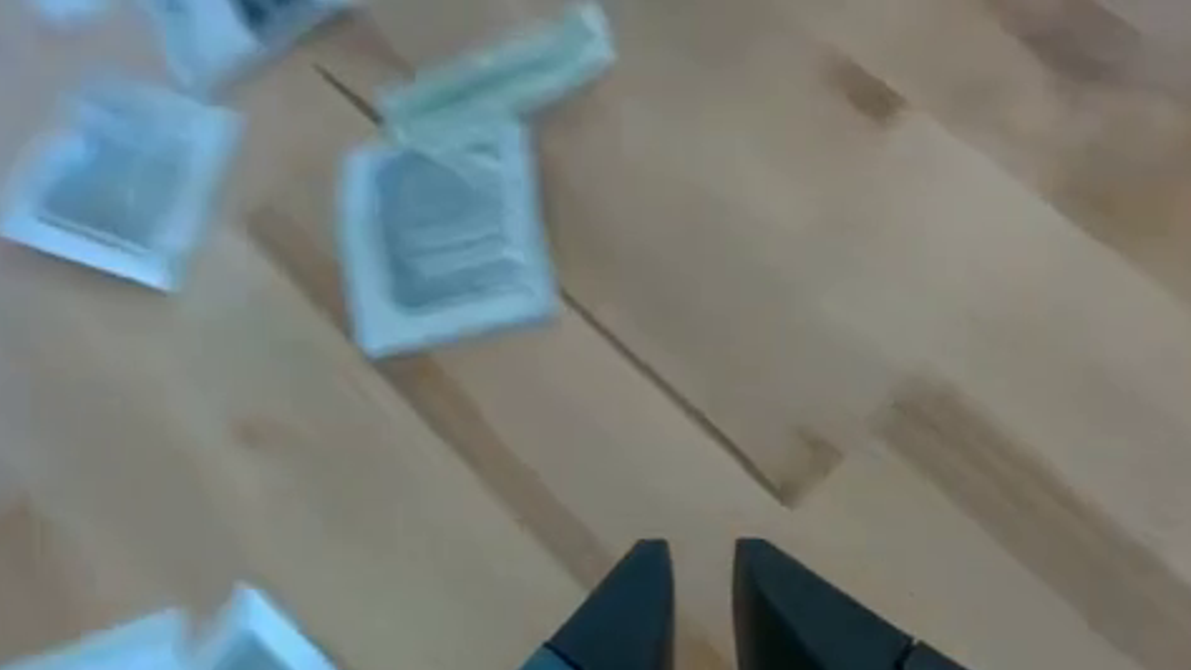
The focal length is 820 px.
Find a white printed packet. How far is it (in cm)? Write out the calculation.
Position in the image: (109, 195)
Edges: (88, 263), (146, 86)
Span in pixels = sqrt((146 - 88)^2 + (263 - 86)^2) = 186 px
Real span ≈ 5.2 cm
Depth = focal length * real span / span in pixels = 820 * 5.2 / 186 = 22.9 cm
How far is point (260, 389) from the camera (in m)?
0.20
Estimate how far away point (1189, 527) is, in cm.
16.2
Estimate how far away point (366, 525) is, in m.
0.19
